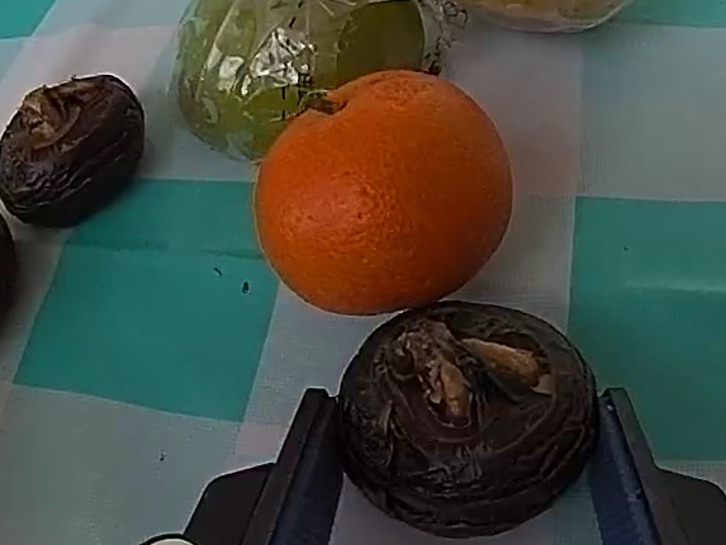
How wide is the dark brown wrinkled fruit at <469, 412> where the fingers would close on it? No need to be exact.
4 cm
